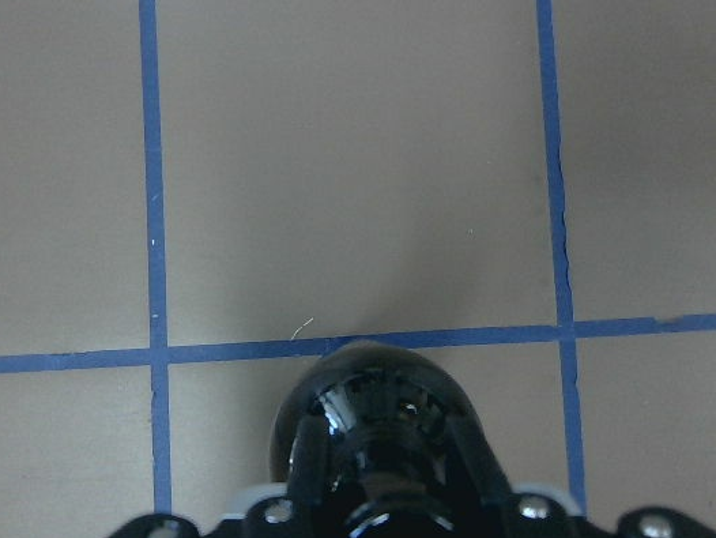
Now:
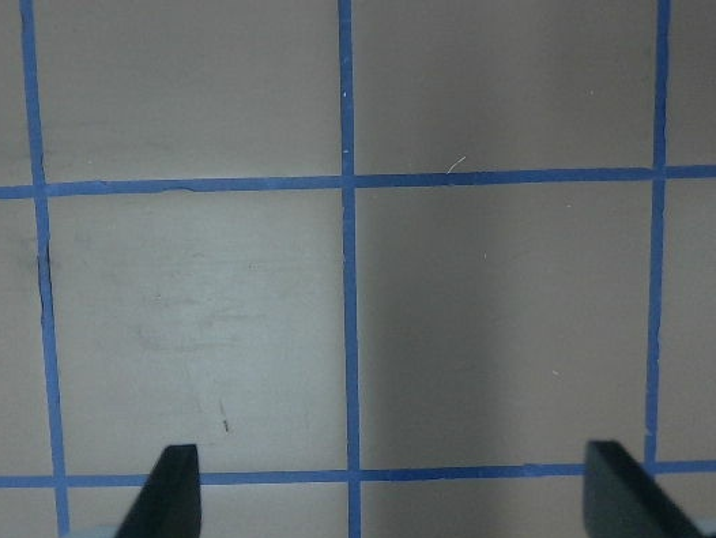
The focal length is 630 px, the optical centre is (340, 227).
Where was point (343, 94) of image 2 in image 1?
[151, 241]
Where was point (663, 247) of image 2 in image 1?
[582, 430]
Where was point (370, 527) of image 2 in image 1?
out of view
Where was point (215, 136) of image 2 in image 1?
out of view
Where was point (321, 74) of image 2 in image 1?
[123, 216]
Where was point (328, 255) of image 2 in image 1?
[132, 457]
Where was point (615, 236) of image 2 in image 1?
[518, 417]
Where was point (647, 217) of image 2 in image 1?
[556, 390]
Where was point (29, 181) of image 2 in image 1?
out of view
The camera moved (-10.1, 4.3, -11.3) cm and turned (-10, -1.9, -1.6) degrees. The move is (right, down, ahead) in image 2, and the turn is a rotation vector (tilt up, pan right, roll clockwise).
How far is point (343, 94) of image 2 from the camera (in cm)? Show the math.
Match in image 1: (151, 241)
Lens distortion: small
With the camera's turn undone = (151, 241) rotated by (10, 1.9, 1.6) degrees = (173, 126)
Disparity in x = 173 - 343 = -170 px
Pixels from centre = 173 - 340 = -167 px
Depth = (focal length * move right - pixels from centre * move ahead) / disparity = (630 * (-10.1) - (-167) * (-11.3)) / (-170) = (-6363 - 1887.1) / (-170) = -8250.1 / (-170) = 48.5 cm
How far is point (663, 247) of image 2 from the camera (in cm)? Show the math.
Match in image 1: (582, 430)
Lens distortion: small
With the camera's turn undone = (582, 430) rotated by (10, 1.9, 1.6) degrees = (592, 322)
Disparity in y = 322 - 247 = 75 px
Pixels from centre = 322 - 227 = 95 px
Depth = (focal length * move down - pixels from centre * move ahead) / disparity = (630 * 4.3 - 95 * (-11.3)) / 75 = (2709 - (-1073.5)) / 75 = 3782.5 / 75 = 50.4 cm
